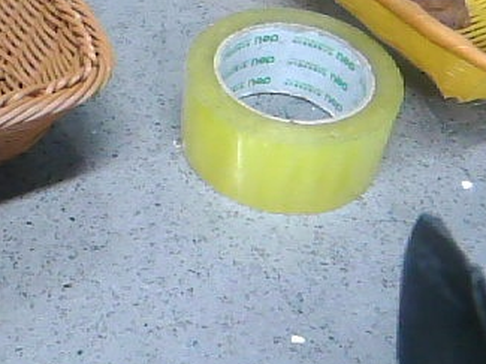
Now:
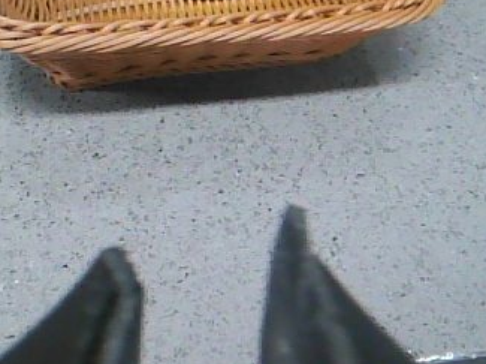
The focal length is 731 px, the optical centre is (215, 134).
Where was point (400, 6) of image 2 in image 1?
[64, 86]
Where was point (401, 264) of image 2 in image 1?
out of view
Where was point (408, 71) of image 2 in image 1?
[106, 153]
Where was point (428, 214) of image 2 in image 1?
[150, 311]
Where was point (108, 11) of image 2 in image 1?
out of view
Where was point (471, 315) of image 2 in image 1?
out of view
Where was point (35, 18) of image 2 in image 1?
out of view
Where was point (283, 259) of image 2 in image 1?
on the gripper
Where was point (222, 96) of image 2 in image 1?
out of view
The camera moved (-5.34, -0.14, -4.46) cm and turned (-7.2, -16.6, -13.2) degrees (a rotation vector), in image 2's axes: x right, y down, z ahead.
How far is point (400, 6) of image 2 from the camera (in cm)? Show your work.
Match in image 1: (64, 86)
Lens distortion: small
Corrected for the turn = (64, 86) rotated by (7.2, 16.6, 13.2) degrees = (301, -15)
Shift in x = 301 − 400 = -99 px
Pixels from centre = 301 − 215 = 86 px
Depth = (focal length × move right − pixels from centre × move ahead) ÷ shift = (731 × (-5.34) − 86 × (-4.46)) ÷ (-99) = (-3903.54 − (-383.56)) ÷ (-99) = -3519.98 ÷ (-99) = 35.6 cm
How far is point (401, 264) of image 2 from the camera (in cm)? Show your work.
Match in image 1: out of view, so can't triangulate
Depth by eye ≈ 34.6 cm
